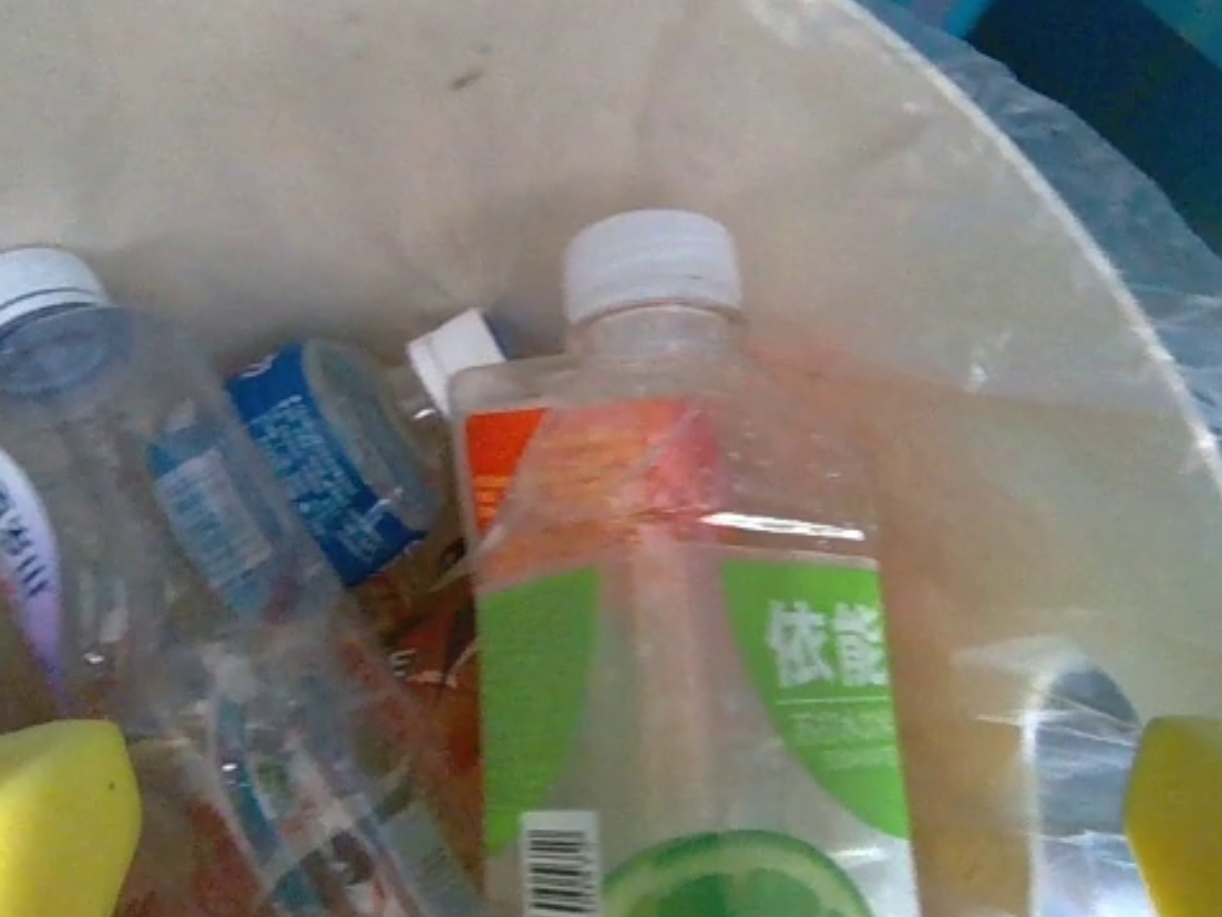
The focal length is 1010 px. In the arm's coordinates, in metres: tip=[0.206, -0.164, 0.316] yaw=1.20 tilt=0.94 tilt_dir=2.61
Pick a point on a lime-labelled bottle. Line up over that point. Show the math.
Lime-labelled bottle: pixel (677, 641)
Going straight down, the gripper lands at: (545, 814)
Gap right in the picture ≈ 0.017 m
Gap up in the picture ≈ 0.022 m
Picture right, in the arm's axes = (cos(yaw), sin(yaw)) = (cos(1.20), sin(1.20)) = (0.362, 0.932)
Picture up, in the arm's axes = (-sin(yaw), cos(yaw)) = (-0.932, 0.362)
Move = gap right × picture right + gap up × picture up = 0.017 × (0.362, 0.932) + 0.022 × (-0.932, 0.362) = (-0.014, 0.024) m
Goal = tip + move = (0.206, -0.164) + (-0.014, 0.024) = (0.192, -0.140) m
Length of the move = √((-0.014)² + 0.024²) = 0.028 m
Lined up before moving (within 0.02 m)? 0.028 ≥ 0.02, so no
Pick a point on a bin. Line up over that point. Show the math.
Bin: pixel (301, 52)
Going straight down, the gripper lands at: (545, 814)
Gap right in the picture ≈ -0.050 m
Gap up in the picture ≈ 0.134 m
Picture right, in the arm's axes = (cos(yaw), sin(yaw)) = (cos(1.20), sin(1.20)) = (0.362, 0.932)
Picture up, in the arm's axes = (-sin(yaw), cos(yaw)) = (-0.932, 0.362)
Move = gap right × picture right + gap up × picture up = -0.050 × (0.362, 0.932) + 0.134 × (-0.932, 0.362) = (-0.143, 0.002) m
Goal = tip + move = (0.206, -0.164) + (-0.143, 0.002) = (0.063, -0.162) m
Length of the move = √((-0.143)² + 0.002²) = 0.143 m
Lined up before moving (within 0.02 m)? 0.143 ≥ 0.02, so no
